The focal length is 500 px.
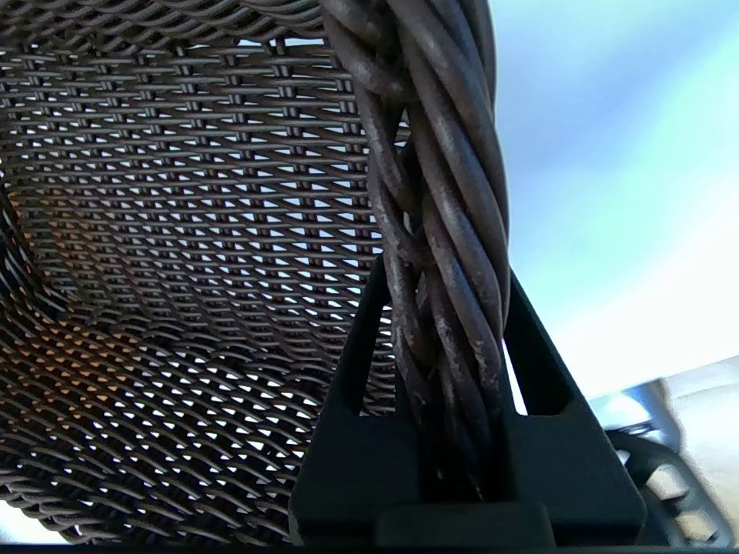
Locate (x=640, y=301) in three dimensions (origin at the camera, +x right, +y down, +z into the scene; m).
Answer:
(0.187, 0.017, 0.334)

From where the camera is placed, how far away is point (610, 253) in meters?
0.33

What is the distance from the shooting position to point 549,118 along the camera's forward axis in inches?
11.99

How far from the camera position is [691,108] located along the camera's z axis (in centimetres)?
27.8

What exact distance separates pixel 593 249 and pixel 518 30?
0.484ft

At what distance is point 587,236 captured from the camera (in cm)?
32.8

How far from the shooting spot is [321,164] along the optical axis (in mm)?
228

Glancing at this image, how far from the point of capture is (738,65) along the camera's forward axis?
0.26 meters

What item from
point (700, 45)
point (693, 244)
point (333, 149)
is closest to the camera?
point (333, 149)

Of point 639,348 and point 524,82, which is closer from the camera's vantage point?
point 524,82

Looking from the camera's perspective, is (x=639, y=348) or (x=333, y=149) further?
(x=639, y=348)

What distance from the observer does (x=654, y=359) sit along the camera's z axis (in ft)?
1.14

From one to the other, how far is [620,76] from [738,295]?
0.526 ft

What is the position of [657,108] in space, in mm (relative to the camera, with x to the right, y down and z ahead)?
(168, -98, 283)

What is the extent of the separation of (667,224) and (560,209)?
66 mm

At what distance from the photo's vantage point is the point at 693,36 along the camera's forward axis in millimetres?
264

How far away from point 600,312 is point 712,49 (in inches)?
6.79

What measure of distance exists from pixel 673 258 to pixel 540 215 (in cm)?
8.9

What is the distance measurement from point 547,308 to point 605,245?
61 millimetres

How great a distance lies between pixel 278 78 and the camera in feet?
0.72

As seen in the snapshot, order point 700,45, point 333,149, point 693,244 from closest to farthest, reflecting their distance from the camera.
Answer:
1. point 333,149
2. point 700,45
3. point 693,244

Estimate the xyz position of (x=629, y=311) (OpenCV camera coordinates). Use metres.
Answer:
(0.181, 0.024, 0.339)

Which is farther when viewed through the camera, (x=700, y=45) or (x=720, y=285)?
(x=720, y=285)
